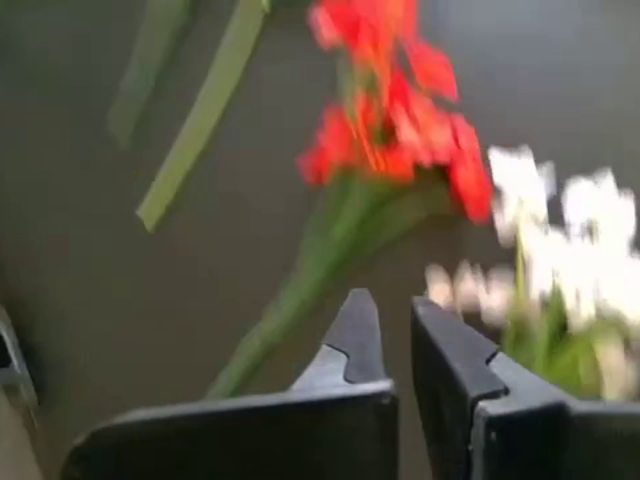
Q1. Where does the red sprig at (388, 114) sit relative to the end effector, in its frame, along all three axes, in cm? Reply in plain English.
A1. The fingertips will meet the red sprig at (388, 114) after a gripper-frame move of 0.4 centimetres to the left, 3.6 centimetres up and 17.1 centimetres forward.

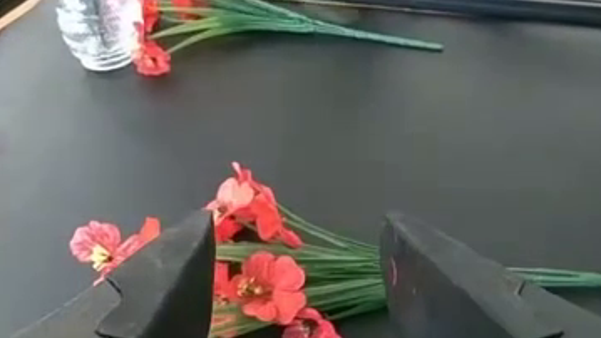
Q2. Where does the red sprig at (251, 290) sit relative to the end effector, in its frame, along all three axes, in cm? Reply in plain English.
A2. The fingertips will meet the red sprig at (251, 290) after a gripper-frame move of 1.2 centimetres to the left, 9.8 centimetres down and 12.3 centimetres forward.

